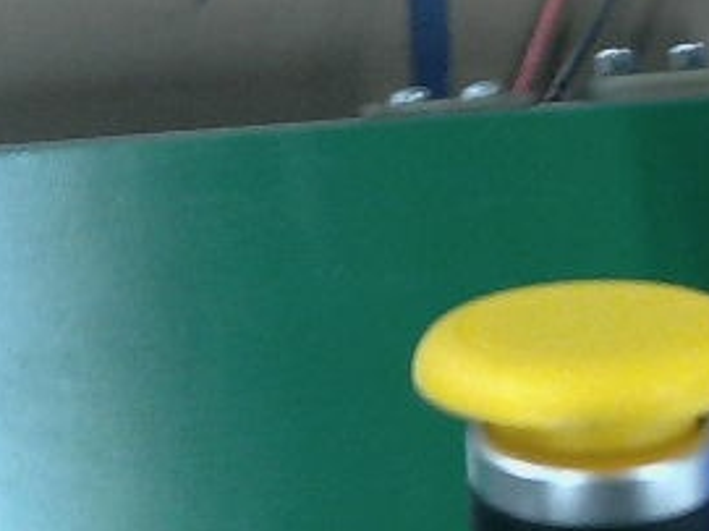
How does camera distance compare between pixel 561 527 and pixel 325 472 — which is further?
pixel 325 472

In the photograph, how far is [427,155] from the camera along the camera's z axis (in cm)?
23.7

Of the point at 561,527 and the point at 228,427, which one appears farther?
the point at 228,427

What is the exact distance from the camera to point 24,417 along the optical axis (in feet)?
0.824

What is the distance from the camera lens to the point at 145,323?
0.809 feet

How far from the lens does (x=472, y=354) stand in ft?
0.487

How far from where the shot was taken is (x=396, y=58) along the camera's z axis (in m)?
0.303

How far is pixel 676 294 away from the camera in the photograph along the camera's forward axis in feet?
0.514

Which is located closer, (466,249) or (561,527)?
(561,527)

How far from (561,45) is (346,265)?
0.095m

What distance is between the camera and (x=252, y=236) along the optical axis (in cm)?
24.2

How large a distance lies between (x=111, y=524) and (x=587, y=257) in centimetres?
10.9

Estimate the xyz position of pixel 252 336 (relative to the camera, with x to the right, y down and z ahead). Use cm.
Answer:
(-2.0, 1.4, 24.5)

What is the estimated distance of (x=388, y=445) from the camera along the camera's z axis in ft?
0.809

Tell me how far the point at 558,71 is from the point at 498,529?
0.178 meters

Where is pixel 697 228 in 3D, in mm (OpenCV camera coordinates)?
(68, -7, 235)

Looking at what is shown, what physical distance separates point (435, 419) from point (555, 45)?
0.107 metres

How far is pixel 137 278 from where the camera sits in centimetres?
24.5

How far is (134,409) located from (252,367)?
25mm

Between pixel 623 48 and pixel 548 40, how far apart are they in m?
0.019

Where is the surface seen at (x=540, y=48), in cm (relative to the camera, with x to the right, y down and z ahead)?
(4.6, -5.4, 29.9)
